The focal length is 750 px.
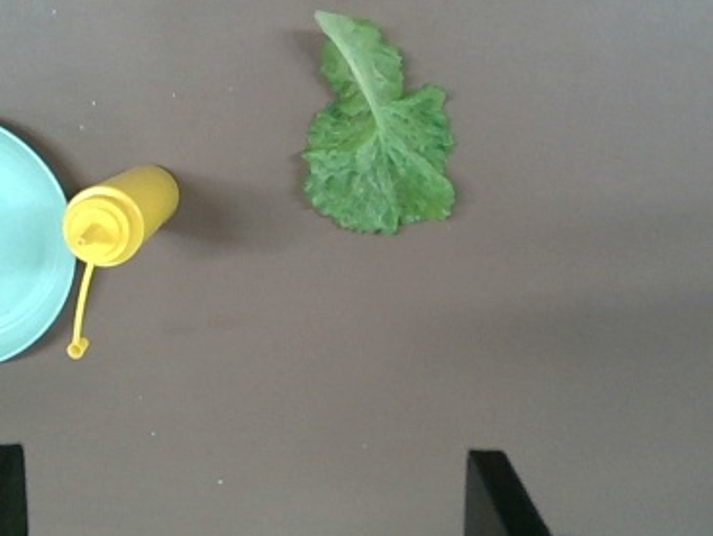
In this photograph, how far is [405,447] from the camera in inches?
24.56

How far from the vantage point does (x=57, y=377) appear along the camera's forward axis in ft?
1.95

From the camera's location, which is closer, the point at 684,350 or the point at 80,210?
the point at 80,210

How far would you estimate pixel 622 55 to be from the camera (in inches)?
21.92

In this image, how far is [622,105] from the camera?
0.57 metres

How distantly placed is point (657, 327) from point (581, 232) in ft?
0.32

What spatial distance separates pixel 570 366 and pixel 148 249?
34.2 centimetres

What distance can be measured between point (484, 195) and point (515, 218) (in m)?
0.03

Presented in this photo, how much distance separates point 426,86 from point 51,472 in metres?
0.43

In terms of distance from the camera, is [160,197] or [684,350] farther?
[684,350]

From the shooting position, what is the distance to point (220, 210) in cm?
56.8

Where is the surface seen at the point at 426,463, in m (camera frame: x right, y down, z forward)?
(0.055, 0.155, 0.628)

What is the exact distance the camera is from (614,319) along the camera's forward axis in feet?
1.99

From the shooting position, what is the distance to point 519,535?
0.12 metres

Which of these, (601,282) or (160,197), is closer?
(160,197)

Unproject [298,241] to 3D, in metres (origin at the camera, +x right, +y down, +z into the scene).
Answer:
(-0.045, -0.021, 0.578)

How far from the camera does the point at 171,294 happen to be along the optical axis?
582 millimetres
